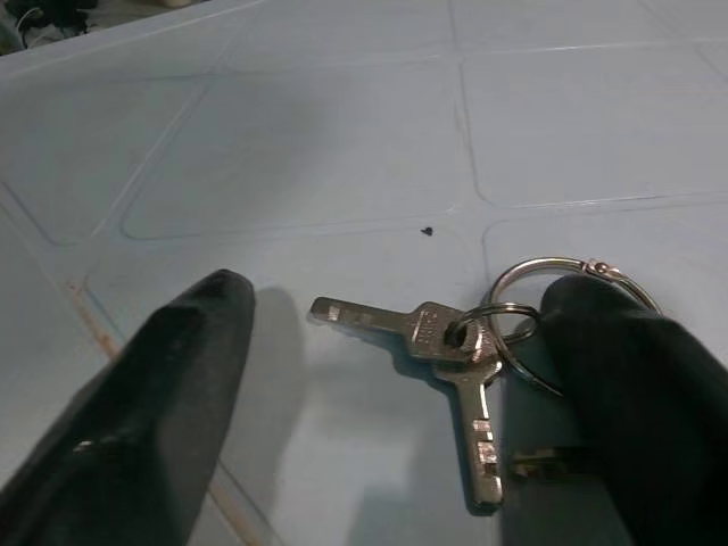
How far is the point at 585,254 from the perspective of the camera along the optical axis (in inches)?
4.69

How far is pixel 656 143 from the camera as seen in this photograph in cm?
15.5

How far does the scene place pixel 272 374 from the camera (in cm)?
9.9

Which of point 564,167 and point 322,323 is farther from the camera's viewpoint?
point 564,167

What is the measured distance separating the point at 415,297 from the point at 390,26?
0.187m

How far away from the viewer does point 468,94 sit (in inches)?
7.24

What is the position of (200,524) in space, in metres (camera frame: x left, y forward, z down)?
(0.028, 0.080, 0.045)

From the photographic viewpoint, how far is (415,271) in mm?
118

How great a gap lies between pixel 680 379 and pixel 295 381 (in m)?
0.068

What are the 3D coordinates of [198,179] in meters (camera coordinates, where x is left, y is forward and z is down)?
(0.054, 0.150, -0.028)

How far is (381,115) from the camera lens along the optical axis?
17.4 centimetres

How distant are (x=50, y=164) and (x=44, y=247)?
0.148 feet

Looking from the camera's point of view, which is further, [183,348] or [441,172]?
[441,172]

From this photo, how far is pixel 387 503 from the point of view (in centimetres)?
8.0

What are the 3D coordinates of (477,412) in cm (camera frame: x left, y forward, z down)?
(-2.2, 9.0, 2.9)

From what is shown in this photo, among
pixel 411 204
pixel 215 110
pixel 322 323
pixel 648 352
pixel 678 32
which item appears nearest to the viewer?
pixel 648 352

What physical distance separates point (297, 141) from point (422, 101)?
54mm

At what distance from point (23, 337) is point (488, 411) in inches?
4.25

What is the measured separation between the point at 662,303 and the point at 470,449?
0.198ft

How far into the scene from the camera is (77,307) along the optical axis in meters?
0.114

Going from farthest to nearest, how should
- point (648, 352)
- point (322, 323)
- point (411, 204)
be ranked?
point (411, 204) → point (322, 323) → point (648, 352)

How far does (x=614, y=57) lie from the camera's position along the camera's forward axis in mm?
205

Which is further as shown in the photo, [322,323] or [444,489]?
[322,323]
